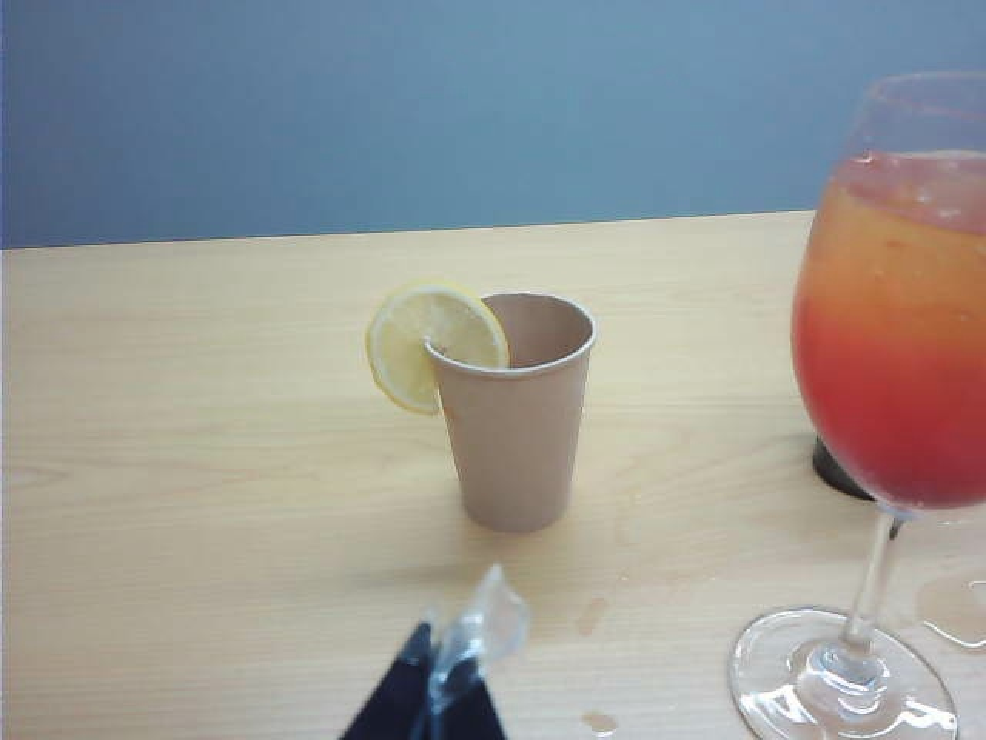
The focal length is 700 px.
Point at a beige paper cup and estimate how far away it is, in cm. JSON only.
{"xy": [515, 415], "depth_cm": 28.1}
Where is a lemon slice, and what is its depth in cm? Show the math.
Position in the image: (422, 344)
Endpoints: (373, 380), (488, 306)
Apparent span = sqrt((488 - 373)^2 + (380 - 306)^2) = 137 px
Physical span: about 5.8 cm
Distance = focal length * physical span / apparent span = 700 * 5.8 / 137 = 29.6 cm
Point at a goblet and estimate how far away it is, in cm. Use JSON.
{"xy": [894, 356], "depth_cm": 15.1}
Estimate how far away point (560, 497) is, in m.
0.325
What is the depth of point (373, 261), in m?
0.637
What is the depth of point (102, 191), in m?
0.686
